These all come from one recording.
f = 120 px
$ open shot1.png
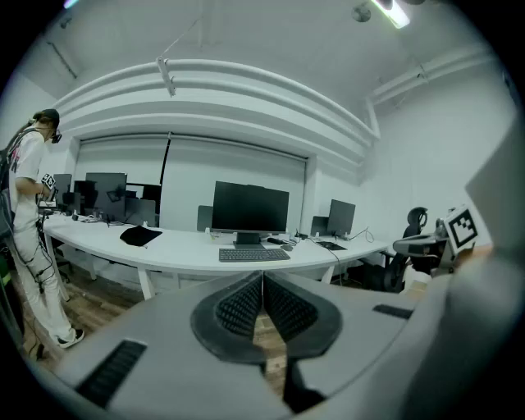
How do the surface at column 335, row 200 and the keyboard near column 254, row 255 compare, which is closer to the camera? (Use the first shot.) keyboard near column 254, row 255
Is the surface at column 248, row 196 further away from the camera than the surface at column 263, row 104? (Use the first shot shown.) No
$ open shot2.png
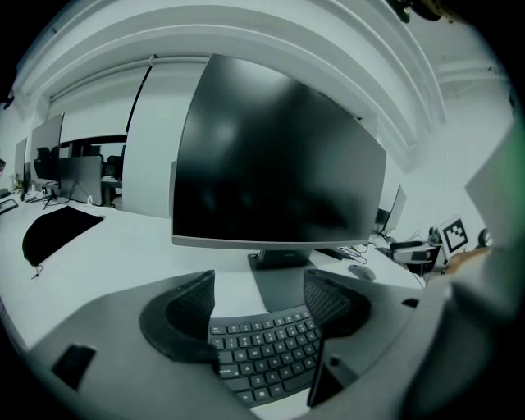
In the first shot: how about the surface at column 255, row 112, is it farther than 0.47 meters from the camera Yes
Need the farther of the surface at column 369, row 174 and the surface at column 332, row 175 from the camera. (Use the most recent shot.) surface at column 369, row 174
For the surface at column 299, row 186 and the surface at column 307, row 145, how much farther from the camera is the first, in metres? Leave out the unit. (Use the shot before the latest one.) 0.24
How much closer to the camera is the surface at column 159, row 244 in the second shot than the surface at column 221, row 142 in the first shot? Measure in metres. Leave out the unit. 1.00
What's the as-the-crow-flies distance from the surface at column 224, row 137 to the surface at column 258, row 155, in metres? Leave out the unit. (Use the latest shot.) 0.06
